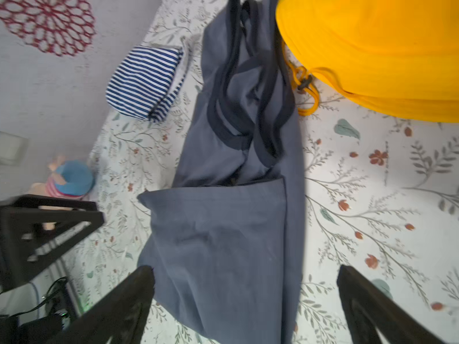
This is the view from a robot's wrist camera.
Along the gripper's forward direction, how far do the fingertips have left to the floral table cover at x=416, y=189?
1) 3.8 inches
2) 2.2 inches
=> 1
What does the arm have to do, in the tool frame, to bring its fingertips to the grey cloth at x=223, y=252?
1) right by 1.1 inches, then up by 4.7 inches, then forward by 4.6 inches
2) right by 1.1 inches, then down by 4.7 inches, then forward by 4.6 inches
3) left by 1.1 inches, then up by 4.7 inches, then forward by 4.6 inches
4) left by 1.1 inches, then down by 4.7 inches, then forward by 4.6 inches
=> 4
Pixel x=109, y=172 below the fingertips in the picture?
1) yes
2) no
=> 2
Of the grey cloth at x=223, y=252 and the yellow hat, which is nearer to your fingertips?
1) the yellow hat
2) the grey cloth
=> 2
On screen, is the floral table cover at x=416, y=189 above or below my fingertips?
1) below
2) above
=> 2
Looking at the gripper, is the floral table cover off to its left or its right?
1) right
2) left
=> 1
